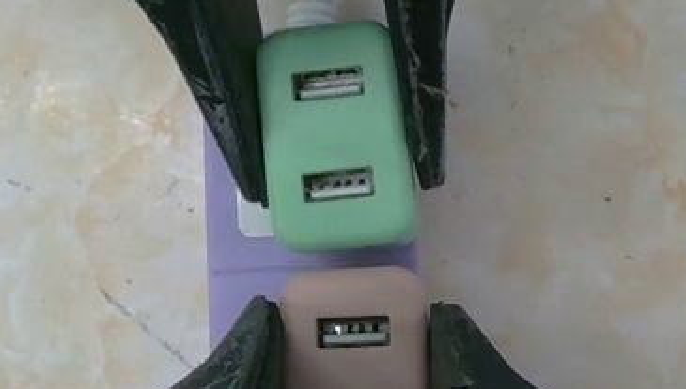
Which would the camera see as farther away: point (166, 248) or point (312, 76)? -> point (166, 248)
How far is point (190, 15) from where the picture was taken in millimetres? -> 124 millimeters
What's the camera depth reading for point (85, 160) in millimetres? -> 221 millimeters
